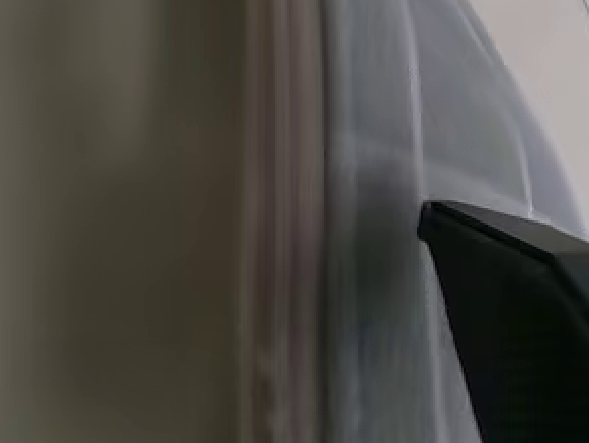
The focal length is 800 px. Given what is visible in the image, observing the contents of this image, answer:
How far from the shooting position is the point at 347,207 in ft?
0.330

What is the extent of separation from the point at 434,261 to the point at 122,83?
0.271ft

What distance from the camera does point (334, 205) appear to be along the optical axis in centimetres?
10.0

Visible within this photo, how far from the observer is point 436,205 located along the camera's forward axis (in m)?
0.098

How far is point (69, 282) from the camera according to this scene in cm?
12.8

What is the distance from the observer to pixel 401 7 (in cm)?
12.9

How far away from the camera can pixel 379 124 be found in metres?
0.110

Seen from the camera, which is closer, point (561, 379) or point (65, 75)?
point (561, 379)

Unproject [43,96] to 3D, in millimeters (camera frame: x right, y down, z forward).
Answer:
(-46, -23, 141)

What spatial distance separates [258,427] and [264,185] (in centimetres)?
2.9

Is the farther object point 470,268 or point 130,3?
point 130,3

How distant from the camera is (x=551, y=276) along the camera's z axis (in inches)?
3.09

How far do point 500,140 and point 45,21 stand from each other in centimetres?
8.6

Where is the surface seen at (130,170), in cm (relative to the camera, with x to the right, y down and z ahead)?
(-3.1, -0.9, 14.7)

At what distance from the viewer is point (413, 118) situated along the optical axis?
118 mm

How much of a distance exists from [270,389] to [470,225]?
0.094 feet

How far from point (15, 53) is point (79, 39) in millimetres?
15

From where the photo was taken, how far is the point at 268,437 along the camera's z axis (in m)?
0.090

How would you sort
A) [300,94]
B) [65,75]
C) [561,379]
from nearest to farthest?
[561,379]
[300,94]
[65,75]

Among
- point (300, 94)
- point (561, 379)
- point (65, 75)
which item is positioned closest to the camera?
point (561, 379)

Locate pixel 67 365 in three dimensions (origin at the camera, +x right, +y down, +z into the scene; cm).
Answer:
(-3.4, 2.2, 11.8)

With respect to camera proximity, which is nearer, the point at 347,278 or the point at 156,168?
the point at 347,278
